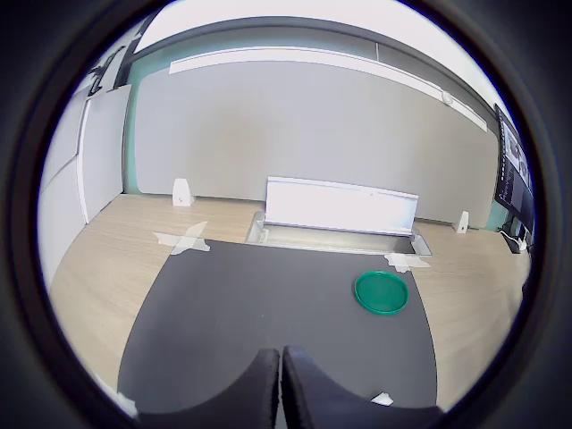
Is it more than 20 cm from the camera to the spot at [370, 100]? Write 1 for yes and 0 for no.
1
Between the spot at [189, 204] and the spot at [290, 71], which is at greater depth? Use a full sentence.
In this photo, of the spot at [189, 204] and the spot at [290, 71], the more distant one is the spot at [189, 204].
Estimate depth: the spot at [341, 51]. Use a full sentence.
Along the camera's viewing axis, the spot at [341, 51] is 38.1 cm out.
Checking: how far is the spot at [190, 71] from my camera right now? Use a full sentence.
The estimated depth of the spot at [190, 71] from the camera is 36.7 cm.
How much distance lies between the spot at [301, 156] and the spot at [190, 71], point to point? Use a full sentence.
The 3D distance between the spot at [301, 156] and the spot at [190, 71] comes to 30.3 cm.
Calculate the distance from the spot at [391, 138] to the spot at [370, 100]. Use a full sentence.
Measured in 3D, the distance from the spot at [391, 138] to the spot at [370, 100] is 8.5 cm.
